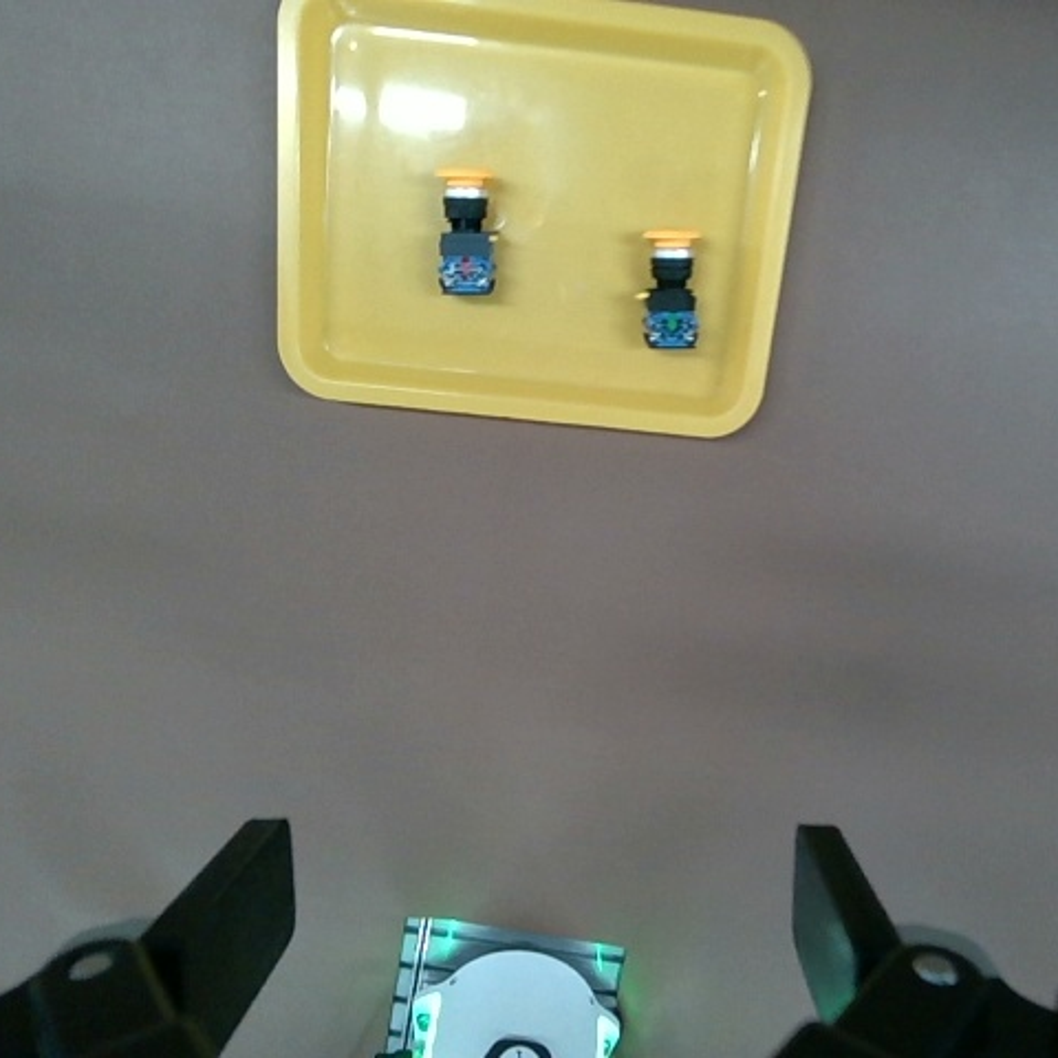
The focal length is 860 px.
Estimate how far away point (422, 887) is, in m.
0.73
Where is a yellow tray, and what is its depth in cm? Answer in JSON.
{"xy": [616, 120], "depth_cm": 56.6}
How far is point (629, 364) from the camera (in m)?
0.61
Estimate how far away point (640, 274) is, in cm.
59.5
